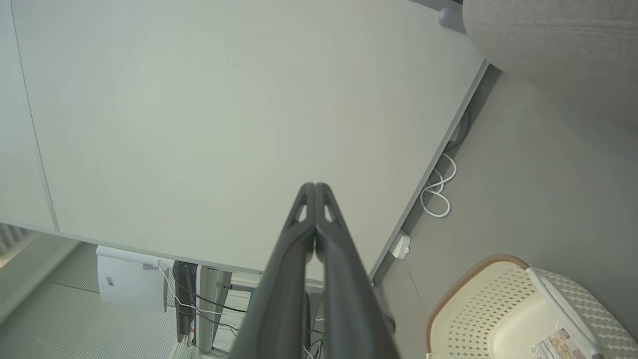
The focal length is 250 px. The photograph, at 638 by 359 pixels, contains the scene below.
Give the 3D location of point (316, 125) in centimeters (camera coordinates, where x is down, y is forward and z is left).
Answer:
(-14.4, 68.1, 0.3)

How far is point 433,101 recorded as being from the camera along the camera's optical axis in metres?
0.66

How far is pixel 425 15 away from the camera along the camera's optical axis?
56.0 cm

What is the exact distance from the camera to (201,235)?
86.3cm

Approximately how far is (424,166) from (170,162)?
2.528 feet

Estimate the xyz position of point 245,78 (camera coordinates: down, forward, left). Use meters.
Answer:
(-0.251, 0.615, 0.181)

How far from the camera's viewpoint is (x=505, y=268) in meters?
0.40

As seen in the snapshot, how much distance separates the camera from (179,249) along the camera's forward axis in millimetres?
890

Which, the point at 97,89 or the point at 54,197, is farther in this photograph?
the point at 54,197

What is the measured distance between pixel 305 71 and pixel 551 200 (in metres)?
0.60

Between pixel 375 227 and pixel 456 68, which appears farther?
pixel 375 227

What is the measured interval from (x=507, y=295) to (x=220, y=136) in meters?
0.76

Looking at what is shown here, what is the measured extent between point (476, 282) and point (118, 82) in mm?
922

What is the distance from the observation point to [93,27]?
21.16 inches

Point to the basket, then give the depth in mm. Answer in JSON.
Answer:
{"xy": [478, 308], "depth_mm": 478}

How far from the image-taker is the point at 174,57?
584 millimetres

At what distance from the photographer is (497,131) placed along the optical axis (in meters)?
0.62
